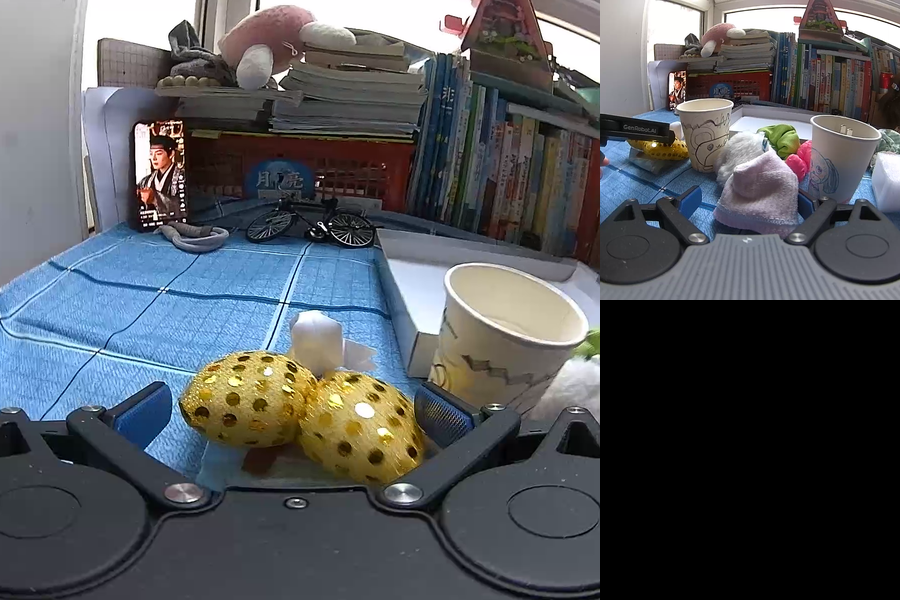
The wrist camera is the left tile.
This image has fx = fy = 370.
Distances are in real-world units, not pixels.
**Checking: how far is the spot at pixel (243, 298) from the spot at pixel (121, 182)? No need to be exact.**
~29 centimeters

**Where along the depth axis is the small white wad at (318, 344), counting from the camera? No need to be exact.**
~21 centimeters

**Say the depth of the spot at pixel (247, 318). No need to be exact.**
~29 centimeters

